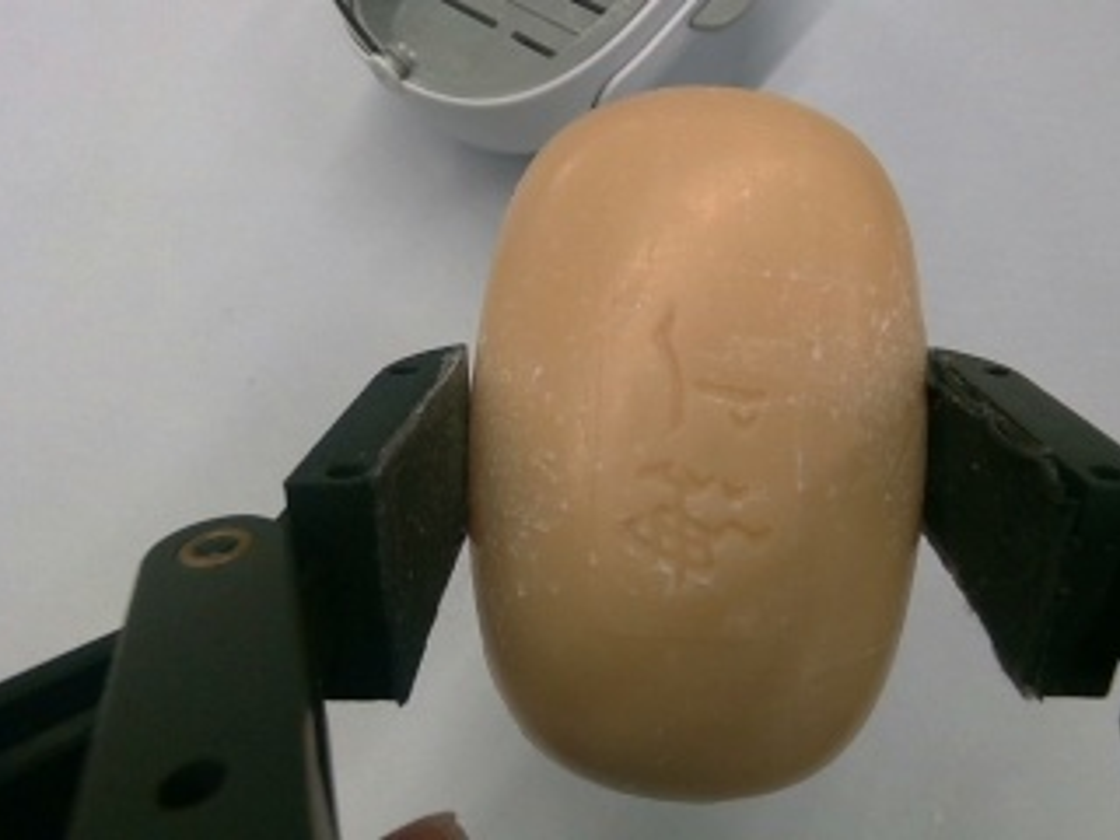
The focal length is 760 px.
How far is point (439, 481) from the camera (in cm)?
8.8
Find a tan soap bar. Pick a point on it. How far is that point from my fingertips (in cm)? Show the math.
Where the fingertips would meet: at (677, 387), depth ≈ 10.8 cm
Tan soap bar: at (698, 425), depth ≈ 8.2 cm
Forward = object depth − fingertip depth = 8.2 − 10.8 = -2.6 cm
Right of the fingertips ≈ 0.1 cm
Down from the fingertips ≈ 0.5 cm
Total distance = √(forward² + right² + down²) = √((-2.6)² + 0.1² + 0.5²) = 2.6 cm
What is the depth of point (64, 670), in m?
0.07
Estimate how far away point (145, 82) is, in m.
0.23
